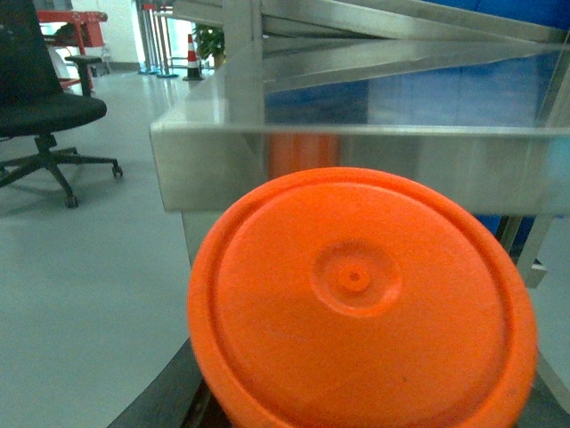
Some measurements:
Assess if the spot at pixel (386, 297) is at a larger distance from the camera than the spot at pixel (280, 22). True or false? false
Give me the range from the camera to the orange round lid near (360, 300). 6.3 cm
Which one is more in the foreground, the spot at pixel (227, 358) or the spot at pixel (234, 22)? the spot at pixel (227, 358)
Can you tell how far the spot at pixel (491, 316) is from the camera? 6.0 cm
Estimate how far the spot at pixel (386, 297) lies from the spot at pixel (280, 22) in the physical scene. 68.8 cm
